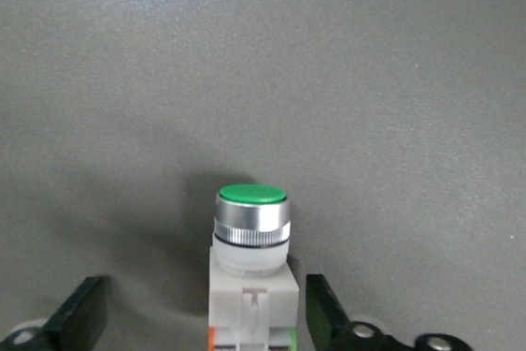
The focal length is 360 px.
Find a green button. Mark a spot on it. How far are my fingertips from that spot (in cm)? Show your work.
Where the fingertips would meet: pixel (207, 301), depth ~ 16.4 cm
Green button: pixel (247, 193), depth ~ 13.1 cm
Forward = object depth - fingertip depth = 13.1 - 16.4 = -3.3 cm
Right of the fingertips ~ 1.7 cm
Down from the fingertips ~ -5.2 cm
Distance = sqrt(forward**2 + right**2 + down**2) = sqrt((-3.3)**2 + 1.7**2 + (-5.2)**2) = 6.4 cm
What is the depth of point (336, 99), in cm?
14.6
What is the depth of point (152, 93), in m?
0.14
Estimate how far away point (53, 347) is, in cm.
10.9
